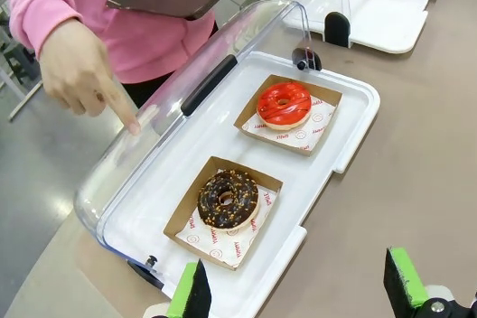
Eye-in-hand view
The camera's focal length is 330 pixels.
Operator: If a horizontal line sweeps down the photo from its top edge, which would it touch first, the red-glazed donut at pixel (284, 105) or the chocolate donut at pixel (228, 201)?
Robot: The red-glazed donut
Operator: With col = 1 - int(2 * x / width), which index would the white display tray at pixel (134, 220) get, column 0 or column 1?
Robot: Column 1
